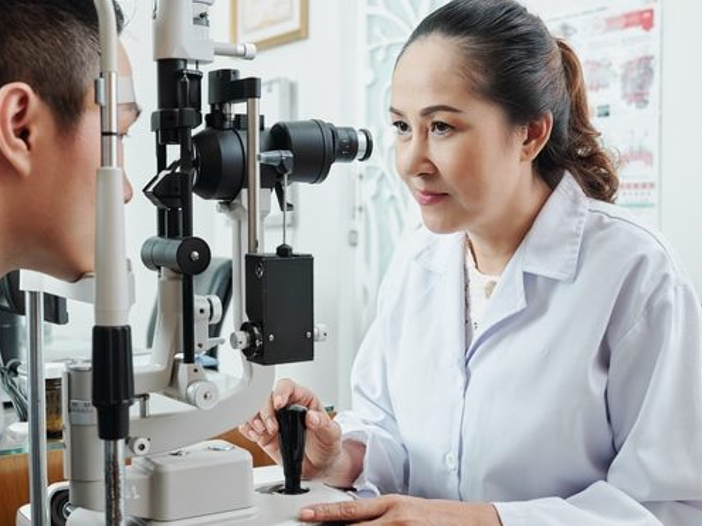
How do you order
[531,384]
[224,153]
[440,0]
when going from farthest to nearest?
1. [440,0]
2. [531,384]
3. [224,153]

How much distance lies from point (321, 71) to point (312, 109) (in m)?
0.16

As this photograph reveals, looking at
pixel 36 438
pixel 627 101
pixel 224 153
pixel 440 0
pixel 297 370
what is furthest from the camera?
pixel 297 370

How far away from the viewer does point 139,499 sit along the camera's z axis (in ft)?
2.89

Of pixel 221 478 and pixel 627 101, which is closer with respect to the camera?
pixel 221 478

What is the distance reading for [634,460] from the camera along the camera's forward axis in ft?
3.62

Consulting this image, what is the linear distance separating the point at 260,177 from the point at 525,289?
521mm

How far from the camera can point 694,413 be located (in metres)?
1.11

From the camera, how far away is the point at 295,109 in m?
3.66

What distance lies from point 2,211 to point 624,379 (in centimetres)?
79

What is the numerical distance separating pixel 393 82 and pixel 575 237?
0.34 meters

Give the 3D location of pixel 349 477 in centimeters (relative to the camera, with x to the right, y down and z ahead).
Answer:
(0, 31, 125)

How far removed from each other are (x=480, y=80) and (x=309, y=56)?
246 cm

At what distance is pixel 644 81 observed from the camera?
2333 millimetres

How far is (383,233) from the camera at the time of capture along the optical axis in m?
3.32

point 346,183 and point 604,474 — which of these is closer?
point 604,474

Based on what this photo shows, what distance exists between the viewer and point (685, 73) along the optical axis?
2.23 m

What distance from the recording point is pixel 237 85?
0.87 m

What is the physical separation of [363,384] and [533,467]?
13.9 inches

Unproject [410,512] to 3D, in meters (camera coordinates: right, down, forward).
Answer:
(0.07, 0.28, 0.99)

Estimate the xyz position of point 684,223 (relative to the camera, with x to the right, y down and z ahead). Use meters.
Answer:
(0.84, -0.10, 2.25)

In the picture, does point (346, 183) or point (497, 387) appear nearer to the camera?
point (497, 387)

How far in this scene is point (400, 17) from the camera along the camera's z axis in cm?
318
